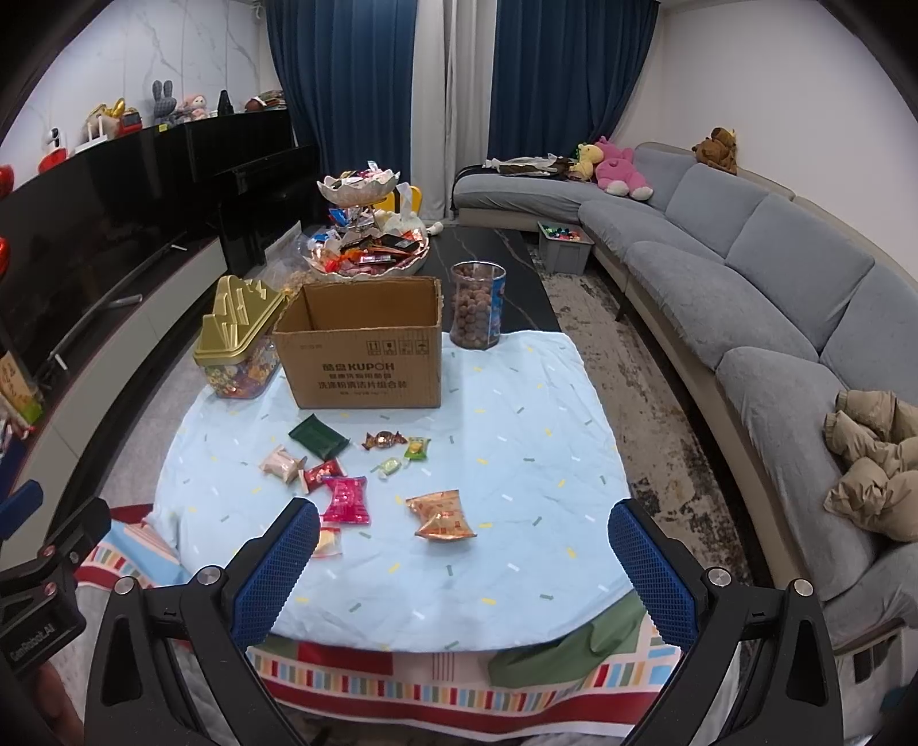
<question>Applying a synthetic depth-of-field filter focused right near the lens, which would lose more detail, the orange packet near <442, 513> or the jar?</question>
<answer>The jar</answer>
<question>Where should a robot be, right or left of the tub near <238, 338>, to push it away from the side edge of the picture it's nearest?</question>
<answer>Left</answer>
